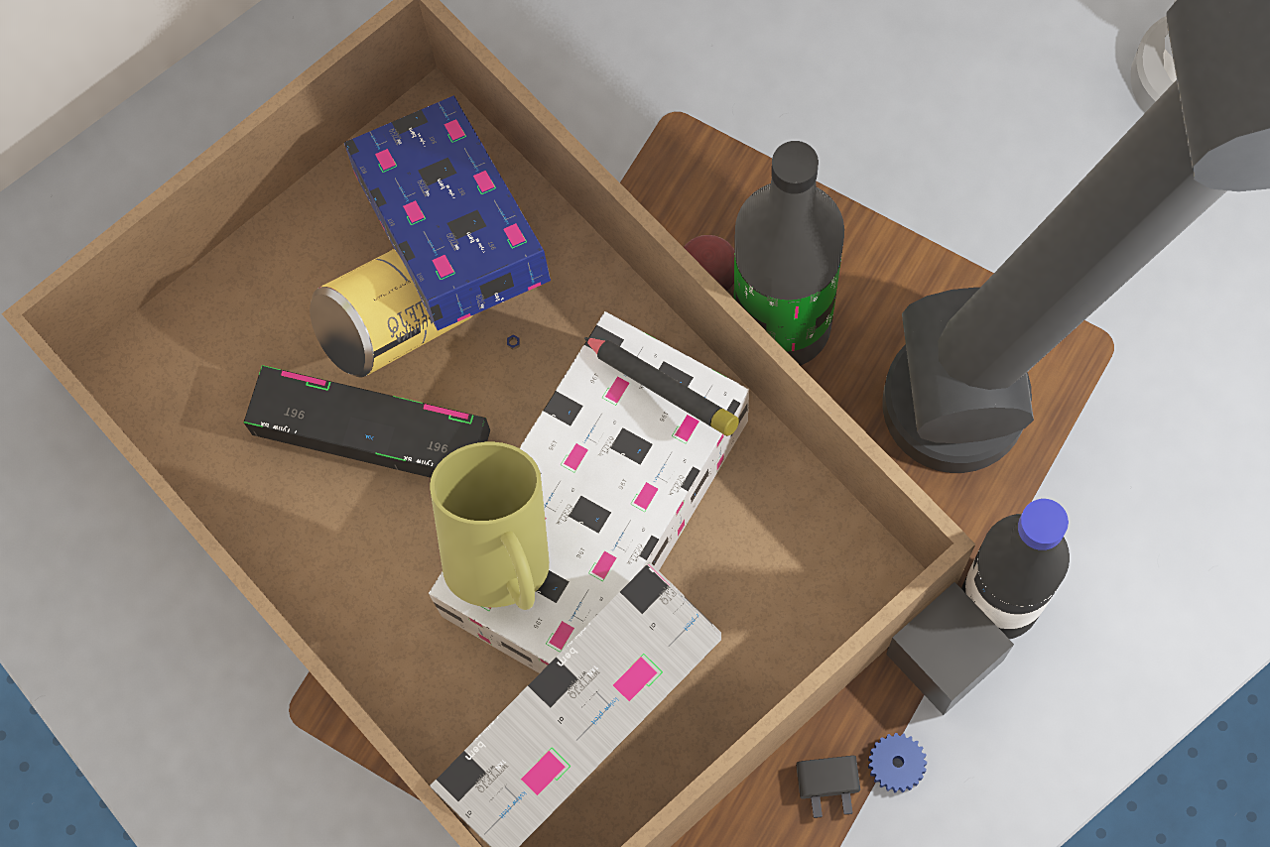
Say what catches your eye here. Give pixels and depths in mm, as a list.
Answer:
- mug (493, 546): 1451 mm
- bottle (790, 254): 1466 mm

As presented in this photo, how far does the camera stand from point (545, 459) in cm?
156.3

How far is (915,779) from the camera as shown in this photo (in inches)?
61.17

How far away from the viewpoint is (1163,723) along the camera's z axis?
61.89 inches

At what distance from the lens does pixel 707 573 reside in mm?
1614

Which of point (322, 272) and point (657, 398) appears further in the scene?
point (322, 272)

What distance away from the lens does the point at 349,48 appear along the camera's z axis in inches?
64.02

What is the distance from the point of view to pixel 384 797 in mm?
1577

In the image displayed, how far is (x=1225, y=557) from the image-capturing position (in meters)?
1.61

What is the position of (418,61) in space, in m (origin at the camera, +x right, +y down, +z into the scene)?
(-0.173, -0.288, 1.718)

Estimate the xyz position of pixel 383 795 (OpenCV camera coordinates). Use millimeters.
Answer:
(-184, 273, 1578)

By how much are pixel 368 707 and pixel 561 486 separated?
222 mm

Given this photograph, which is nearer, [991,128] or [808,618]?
[808,618]

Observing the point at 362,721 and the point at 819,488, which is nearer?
the point at 362,721

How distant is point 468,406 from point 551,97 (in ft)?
0.88

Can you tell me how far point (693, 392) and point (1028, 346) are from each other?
0.801 ft

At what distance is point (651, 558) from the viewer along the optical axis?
155.4cm

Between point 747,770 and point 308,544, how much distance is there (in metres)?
0.38
